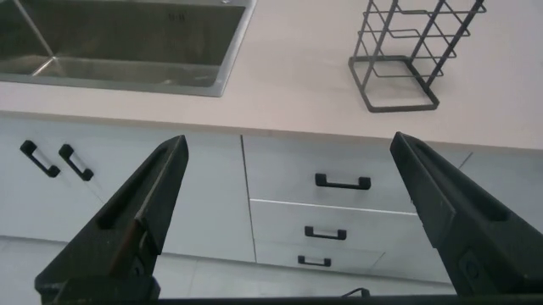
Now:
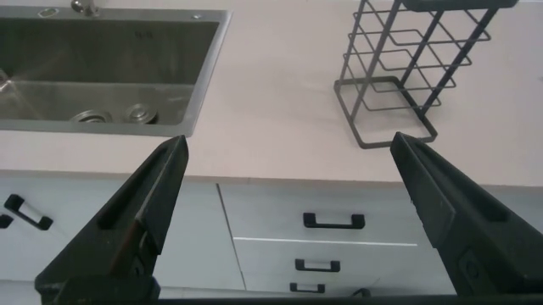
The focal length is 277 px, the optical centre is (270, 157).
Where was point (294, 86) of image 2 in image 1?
[312, 60]
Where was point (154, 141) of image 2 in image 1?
[189, 99]
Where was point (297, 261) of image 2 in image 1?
[306, 228]
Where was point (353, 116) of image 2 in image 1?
[364, 86]
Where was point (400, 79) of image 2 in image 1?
[409, 57]
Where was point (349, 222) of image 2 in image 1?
[357, 183]
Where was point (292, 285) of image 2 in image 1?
[300, 257]
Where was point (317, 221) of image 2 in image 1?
[328, 181]
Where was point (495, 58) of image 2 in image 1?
[501, 43]
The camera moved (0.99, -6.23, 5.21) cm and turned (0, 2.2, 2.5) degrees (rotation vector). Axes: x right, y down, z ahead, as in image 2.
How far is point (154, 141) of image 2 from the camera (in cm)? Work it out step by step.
Same point in image 1: (189, 99)
Lens distortion: small
Without the rotation = (189, 99) rotated by (0, -2.2, -2.5) degrees = (175, 102)
Shift in y = 102 - 141 = -39 px
Pixels from centre = 102 - 157 = -55 px
Depth = (focal length * move down - pixels from centre * move ahead) / shift = (277 * (-6.23) - (-55) * 5.21) / (-39) = (-1725.71 - (-286.55)) / (-39) = -1439.16 / (-39) = 36.9 cm
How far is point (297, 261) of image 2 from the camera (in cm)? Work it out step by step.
Same point in image 1: (306, 228)
Lens distortion: small
Without the rotation = (306, 228) rotated by (0, -2.2, -2.5) degrees = (298, 226)
Shift in y = 226 - 261 = -35 px
Pixels from centre = 226 - 157 = 69 px
Depth = (focal length * move down - pixels from centre * move ahead) / shift = (277 * (-6.23) - 69 * 5.21) / (-35) = (-1725.71 - 359.49) / (-35) = -2085.2 / (-35) = 59.6 cm
